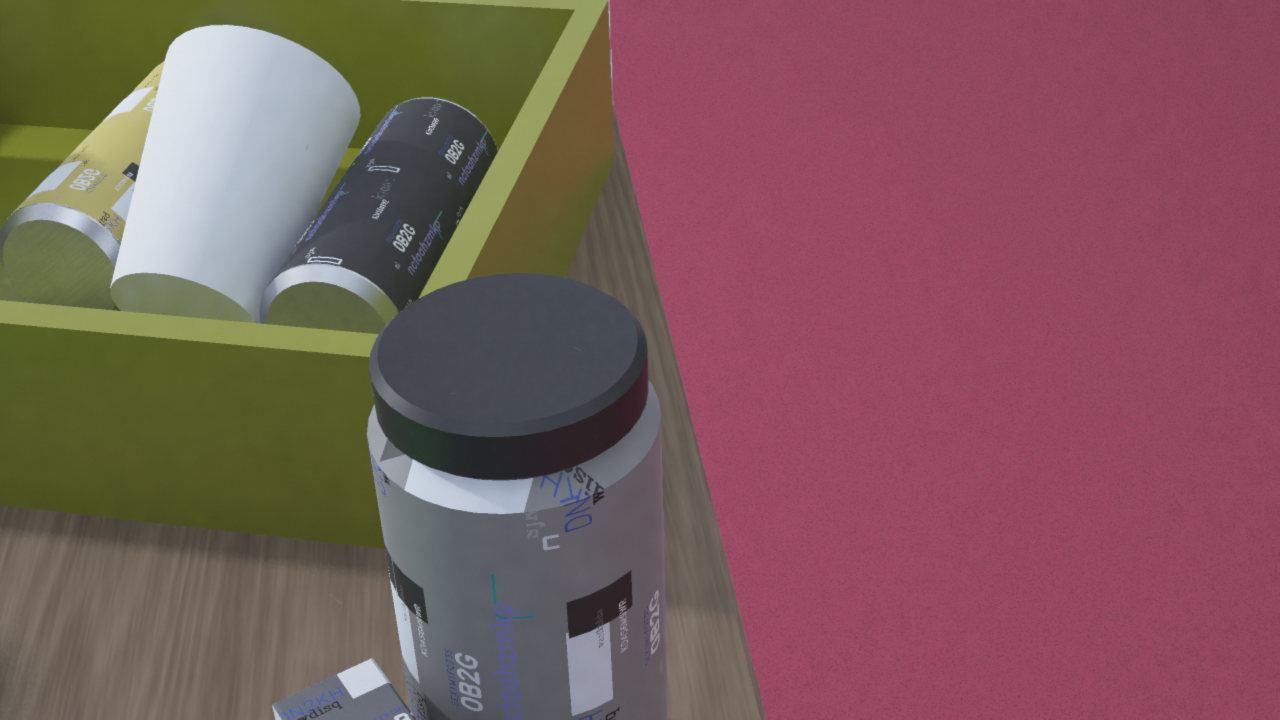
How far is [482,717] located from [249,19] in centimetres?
41.7

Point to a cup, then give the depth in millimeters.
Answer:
(230, 172), 551 millimeters

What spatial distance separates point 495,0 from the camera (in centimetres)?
66.9

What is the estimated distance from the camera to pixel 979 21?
2.518 m

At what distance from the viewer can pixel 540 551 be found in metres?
0.336

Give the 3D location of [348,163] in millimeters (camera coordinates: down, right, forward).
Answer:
(-87, -128, 707)

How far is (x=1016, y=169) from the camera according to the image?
2.132m

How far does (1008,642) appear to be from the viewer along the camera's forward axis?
1436mm

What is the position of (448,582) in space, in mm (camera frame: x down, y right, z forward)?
(48, -41, 345)

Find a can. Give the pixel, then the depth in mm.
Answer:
[384,221], 566 mm

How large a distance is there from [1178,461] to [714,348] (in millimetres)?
512

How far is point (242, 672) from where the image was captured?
0.465 m

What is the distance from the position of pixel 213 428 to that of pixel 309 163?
0.123m

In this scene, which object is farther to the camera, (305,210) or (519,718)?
(305,210)

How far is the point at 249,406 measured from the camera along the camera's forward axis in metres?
0.483

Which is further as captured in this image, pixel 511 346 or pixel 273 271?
pixel 273 271

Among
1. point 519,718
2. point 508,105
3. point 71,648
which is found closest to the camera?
point 519,718

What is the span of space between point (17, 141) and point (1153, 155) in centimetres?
173.1

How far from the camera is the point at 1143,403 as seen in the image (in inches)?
67.49
